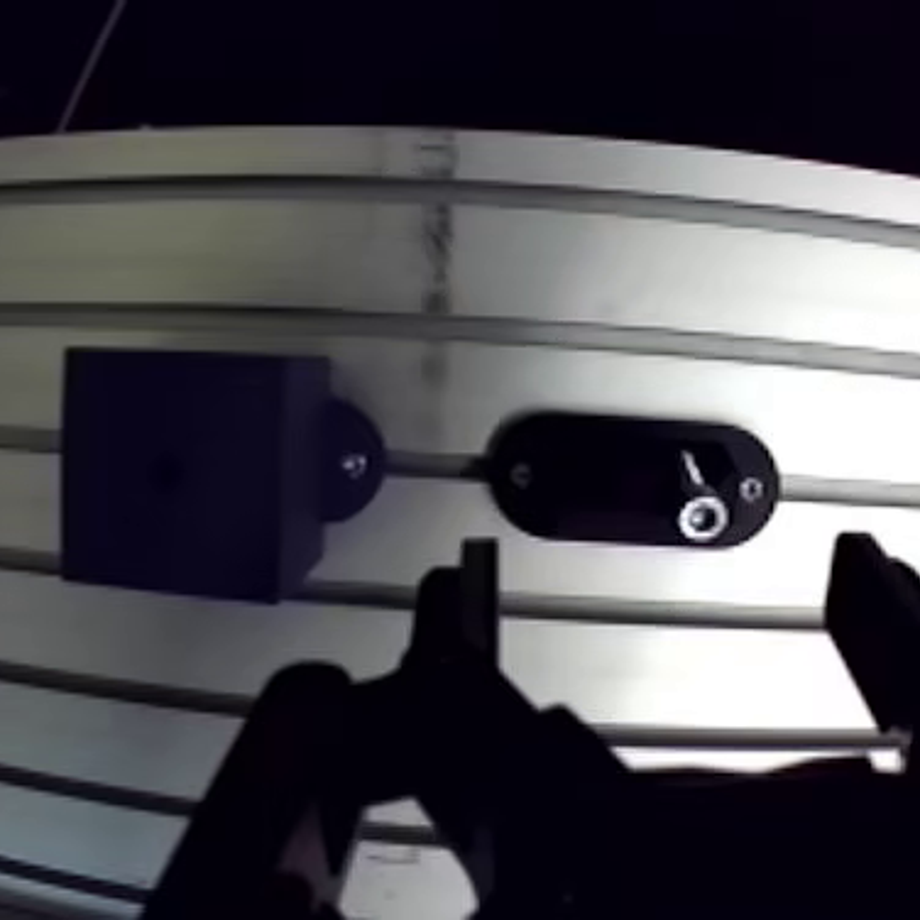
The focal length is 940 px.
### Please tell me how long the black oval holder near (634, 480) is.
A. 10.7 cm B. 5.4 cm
A.

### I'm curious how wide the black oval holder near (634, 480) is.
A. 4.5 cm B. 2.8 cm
A.

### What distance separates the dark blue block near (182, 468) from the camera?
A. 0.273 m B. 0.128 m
A.

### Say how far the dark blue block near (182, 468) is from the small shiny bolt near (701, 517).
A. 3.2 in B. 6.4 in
B.

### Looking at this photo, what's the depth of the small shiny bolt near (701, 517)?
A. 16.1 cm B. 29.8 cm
B.

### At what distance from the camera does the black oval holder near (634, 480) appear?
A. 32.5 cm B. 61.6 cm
A.

